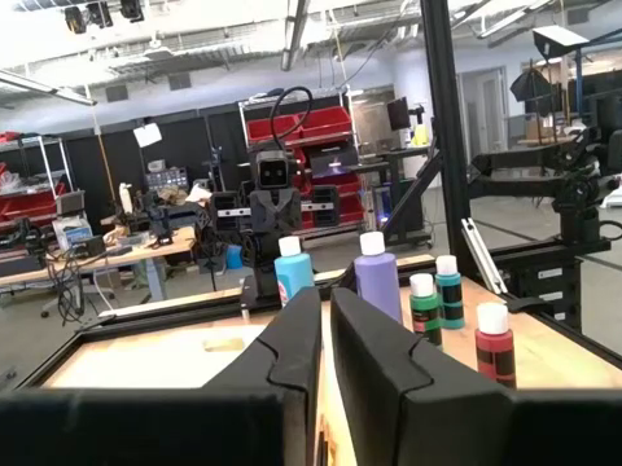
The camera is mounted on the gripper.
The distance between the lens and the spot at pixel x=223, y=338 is 67.7 centimeters.
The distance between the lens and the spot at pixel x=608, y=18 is 481.8 centimeters.
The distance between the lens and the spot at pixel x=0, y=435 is 3.4 centimeters.
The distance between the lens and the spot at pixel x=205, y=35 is 450.7 centimeters.
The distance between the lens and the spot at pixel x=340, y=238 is 498.7 centimeters.
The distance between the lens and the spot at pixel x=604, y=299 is 257.2 centimeters.
